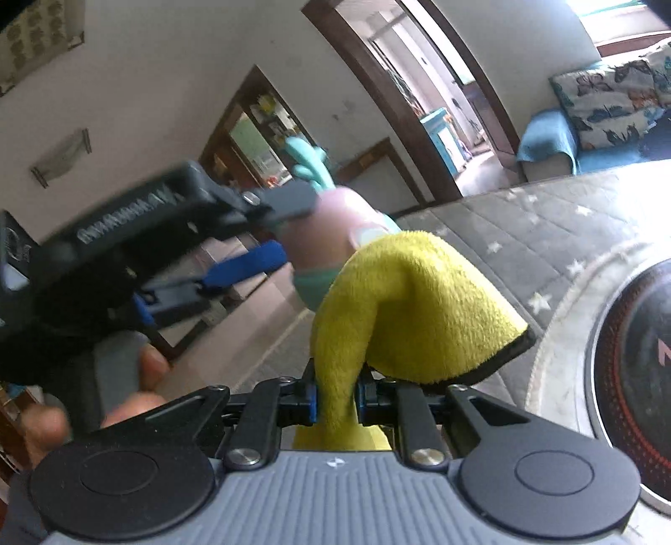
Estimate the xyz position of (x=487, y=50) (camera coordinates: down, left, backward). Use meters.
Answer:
(-1.441, -0.909, -1.288)

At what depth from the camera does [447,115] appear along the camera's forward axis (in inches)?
116.22

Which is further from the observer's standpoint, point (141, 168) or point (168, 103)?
point (141, 168)

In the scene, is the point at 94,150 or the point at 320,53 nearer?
the point at 320,53

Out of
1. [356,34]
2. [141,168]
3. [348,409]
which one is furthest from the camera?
[141,168]

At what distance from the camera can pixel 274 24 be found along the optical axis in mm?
1897

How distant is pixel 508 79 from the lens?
4.422 feet

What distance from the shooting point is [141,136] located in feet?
9.150

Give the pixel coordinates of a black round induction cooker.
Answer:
(638,361)

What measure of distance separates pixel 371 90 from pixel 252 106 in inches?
56.73

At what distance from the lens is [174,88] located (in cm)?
239.1

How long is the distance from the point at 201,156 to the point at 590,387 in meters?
4.804

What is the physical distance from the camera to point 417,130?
7.066ft

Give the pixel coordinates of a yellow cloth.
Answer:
[403,302]

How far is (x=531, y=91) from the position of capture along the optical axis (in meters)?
1.301

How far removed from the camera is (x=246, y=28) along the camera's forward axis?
2.031m

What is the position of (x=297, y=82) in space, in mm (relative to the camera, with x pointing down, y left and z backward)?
(-1805, 315, -2265)

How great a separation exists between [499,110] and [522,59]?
0.406 metres

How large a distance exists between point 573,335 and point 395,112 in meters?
2.312
